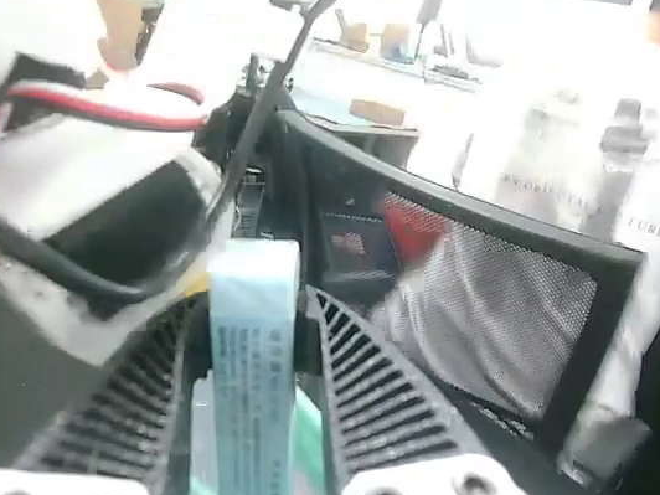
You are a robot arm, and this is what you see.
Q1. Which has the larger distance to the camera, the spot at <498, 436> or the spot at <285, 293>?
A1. The spot at <498, 436>

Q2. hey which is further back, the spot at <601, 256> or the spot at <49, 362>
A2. The spot at <601, 256>

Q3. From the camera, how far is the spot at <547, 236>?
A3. 22 inches

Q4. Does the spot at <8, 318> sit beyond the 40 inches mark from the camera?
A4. No

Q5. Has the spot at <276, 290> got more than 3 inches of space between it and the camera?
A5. Yes

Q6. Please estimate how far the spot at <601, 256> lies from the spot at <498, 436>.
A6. 7 inches

